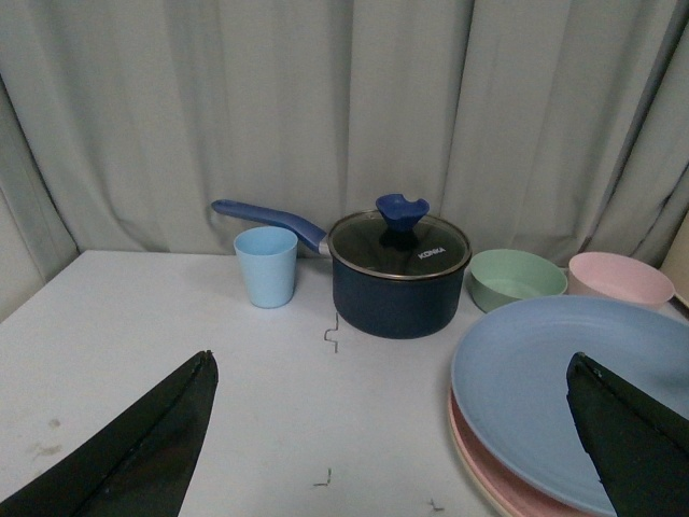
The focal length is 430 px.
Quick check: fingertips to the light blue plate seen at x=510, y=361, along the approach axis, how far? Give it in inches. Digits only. 10.0
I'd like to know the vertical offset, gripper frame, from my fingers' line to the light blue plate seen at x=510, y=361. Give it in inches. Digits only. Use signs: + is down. 9.3
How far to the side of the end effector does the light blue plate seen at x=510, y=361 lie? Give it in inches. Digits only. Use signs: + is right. 6.4
